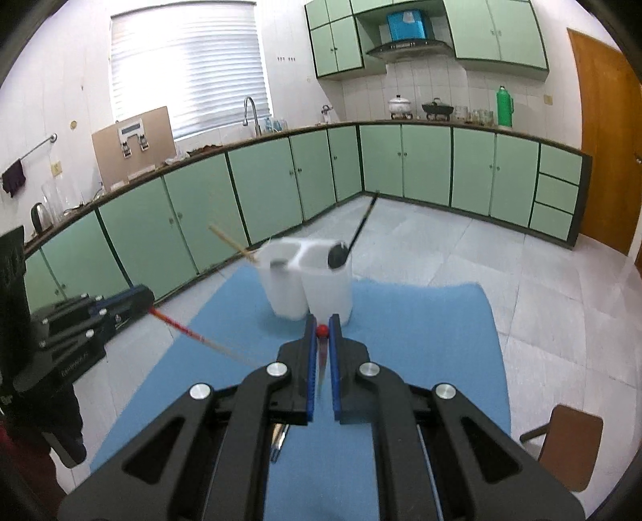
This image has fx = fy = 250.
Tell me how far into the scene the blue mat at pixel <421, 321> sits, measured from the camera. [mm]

approximately 378 mm

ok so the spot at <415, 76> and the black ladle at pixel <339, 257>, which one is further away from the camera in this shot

the spot at <415, 76>

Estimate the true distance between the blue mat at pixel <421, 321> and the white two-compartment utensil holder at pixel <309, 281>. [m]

approximately 0.200 m

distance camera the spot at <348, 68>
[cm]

approximately 187.3 cm

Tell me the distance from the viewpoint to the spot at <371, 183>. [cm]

approximately 235.9 cm

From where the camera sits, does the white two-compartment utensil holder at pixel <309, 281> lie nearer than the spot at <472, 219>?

yes

